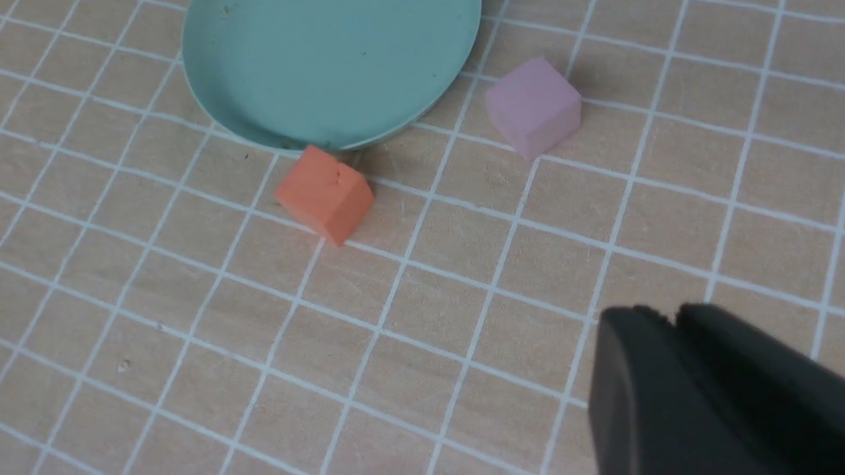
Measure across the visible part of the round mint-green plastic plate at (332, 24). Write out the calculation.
Actual size ≈ 18.6 cm
Edge pixels: (185, 22), (478, 22)
Size in pixels = 478 − 185 = 293 px
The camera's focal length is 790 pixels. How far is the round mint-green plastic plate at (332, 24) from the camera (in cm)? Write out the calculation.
Depth = focal length × actual size / size in pixels = 790 × 18.6 / 293 = 50.2 cm
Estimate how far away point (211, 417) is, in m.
0.409
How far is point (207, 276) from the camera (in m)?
0.443
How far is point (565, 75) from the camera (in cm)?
44.4
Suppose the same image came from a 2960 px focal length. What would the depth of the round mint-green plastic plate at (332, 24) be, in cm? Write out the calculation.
Depth = focal length × actual size / size in pixels = 2960 × 18.6 / 293 = 187.9 cm
